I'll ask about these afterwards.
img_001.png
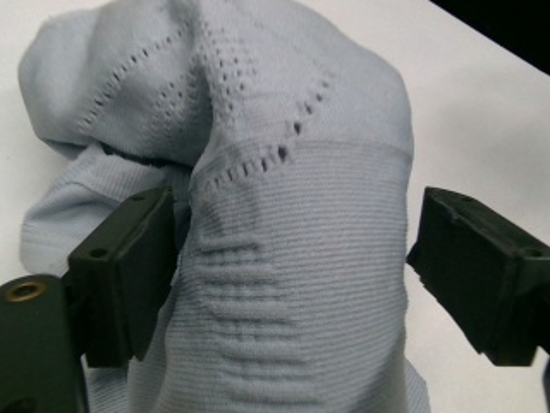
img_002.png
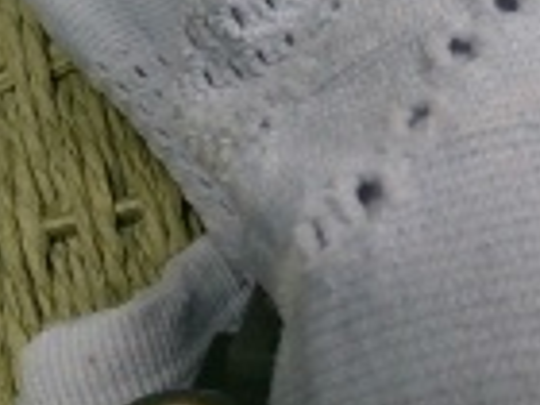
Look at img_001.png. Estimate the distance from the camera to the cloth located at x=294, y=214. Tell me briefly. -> 0.076 m from the camera.
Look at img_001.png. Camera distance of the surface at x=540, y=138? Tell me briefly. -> Roughly 0.303 m.
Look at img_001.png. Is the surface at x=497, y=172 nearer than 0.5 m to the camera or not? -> yes
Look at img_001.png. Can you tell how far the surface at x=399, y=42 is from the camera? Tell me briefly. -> Roughly 0.344 m.
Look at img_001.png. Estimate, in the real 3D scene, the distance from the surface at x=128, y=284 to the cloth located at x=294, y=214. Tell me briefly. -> Looks like 0.035 m.
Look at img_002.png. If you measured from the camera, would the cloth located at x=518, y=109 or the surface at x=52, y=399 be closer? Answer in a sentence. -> I'd say the cloth located at x=518, y=109.
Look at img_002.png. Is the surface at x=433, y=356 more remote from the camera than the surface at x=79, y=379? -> no
